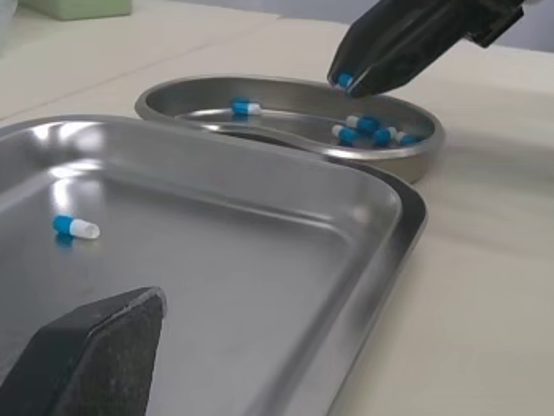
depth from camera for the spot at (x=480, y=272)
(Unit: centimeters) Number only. 25.1
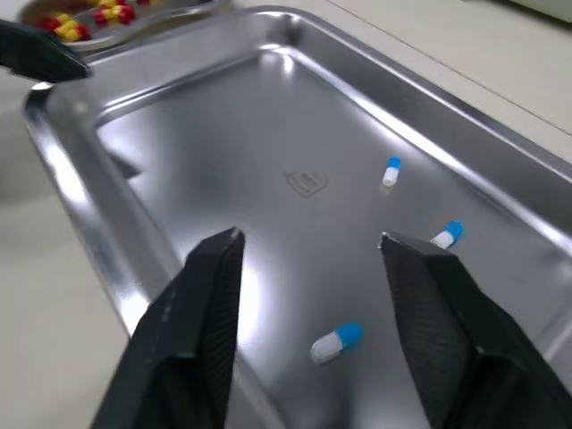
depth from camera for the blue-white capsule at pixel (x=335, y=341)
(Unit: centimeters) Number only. 14.4
